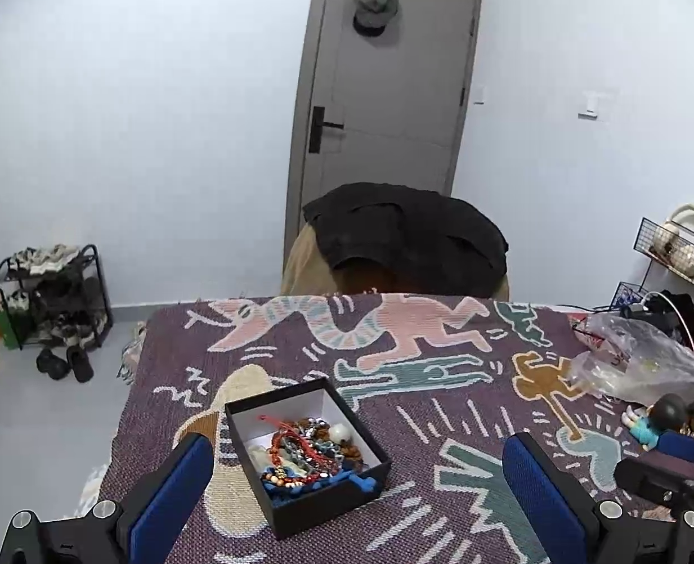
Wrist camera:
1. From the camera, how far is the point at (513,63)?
around 4.1 feet
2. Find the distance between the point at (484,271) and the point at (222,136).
around 4.3 feet
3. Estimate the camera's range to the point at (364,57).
around 4.7 feet
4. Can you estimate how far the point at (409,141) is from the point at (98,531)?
around 6.1 feet
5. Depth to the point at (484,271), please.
around 2.4 feet
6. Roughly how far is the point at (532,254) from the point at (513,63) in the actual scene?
around 3.0 feet
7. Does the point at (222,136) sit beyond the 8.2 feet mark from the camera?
no
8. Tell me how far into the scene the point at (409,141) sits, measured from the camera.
around 5.5 feet
